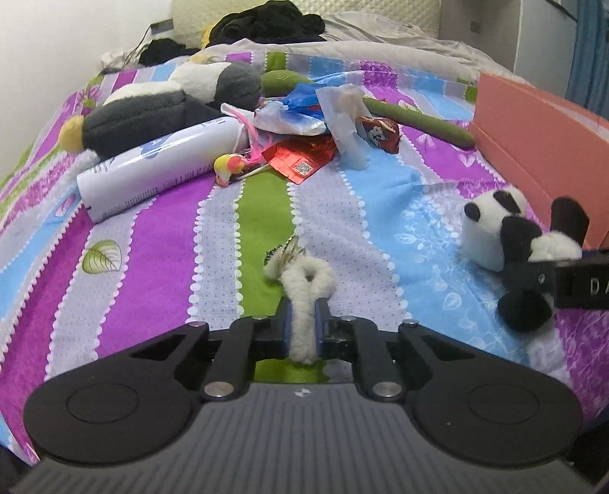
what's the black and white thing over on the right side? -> a panda plush toy
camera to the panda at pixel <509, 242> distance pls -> 14.8 centimetres
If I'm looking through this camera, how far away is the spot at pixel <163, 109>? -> 30.3 centimetres
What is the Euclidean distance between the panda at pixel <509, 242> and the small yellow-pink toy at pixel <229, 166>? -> 26.5 centimetres
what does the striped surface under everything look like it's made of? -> fabric
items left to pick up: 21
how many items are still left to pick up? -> 21 items
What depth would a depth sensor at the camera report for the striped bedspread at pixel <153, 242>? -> 21.1 centimetres
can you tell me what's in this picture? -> a black gripper reaches over a colorful striped bed cover with plush toys, a white roll-shaped item, some wrappers and a pinkish box on it.
